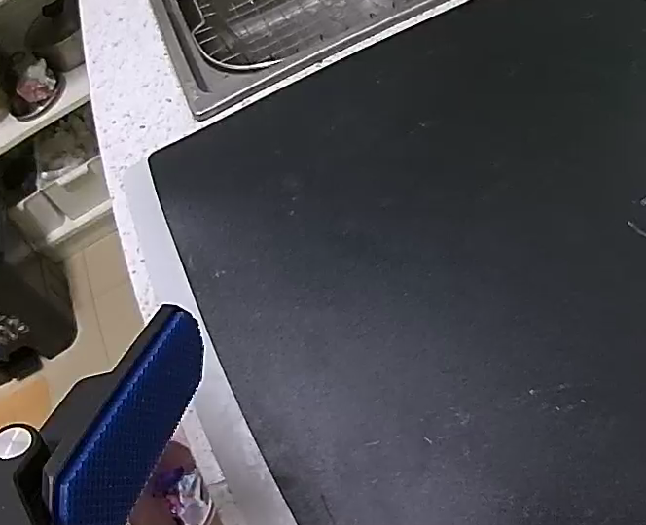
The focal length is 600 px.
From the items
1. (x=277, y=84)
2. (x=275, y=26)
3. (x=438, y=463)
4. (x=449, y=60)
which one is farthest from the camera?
(x=275, y=26)

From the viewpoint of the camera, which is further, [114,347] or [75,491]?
[114,347]

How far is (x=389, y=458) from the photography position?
1.033 feet

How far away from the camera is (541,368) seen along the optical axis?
0.32m

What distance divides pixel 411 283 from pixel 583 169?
14.1 centimetres

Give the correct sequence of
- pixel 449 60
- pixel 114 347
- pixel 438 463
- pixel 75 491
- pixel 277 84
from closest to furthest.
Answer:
pixel 75 491 → pixel 438 463 → pixel 449 60 → pixel 277 84 → pixel 114 347

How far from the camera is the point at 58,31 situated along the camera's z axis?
4.195 feet

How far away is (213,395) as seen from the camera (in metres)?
0.36

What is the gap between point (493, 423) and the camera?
1.010 feet

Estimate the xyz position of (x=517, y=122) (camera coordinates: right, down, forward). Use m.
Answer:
(0.139, -0.100, 0.405)

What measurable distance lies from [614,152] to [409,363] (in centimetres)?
20.3

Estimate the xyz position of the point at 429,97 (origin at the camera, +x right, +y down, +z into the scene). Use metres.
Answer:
(0.080, -0.126, 0.438)

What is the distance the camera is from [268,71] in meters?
0.50

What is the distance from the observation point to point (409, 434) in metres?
0.32

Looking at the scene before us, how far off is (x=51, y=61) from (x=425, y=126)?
1202 mm

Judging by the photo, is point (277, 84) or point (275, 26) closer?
point (277, 84)

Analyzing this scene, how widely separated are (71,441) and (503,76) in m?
0.43

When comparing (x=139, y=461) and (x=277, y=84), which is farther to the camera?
(x=277, y=84)

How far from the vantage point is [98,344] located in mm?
1451

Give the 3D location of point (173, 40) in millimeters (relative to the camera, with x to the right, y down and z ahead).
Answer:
(-158, -214, 561)

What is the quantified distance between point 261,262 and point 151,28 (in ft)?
1.13

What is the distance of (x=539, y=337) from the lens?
324 mm

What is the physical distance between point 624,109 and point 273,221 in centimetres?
26.7
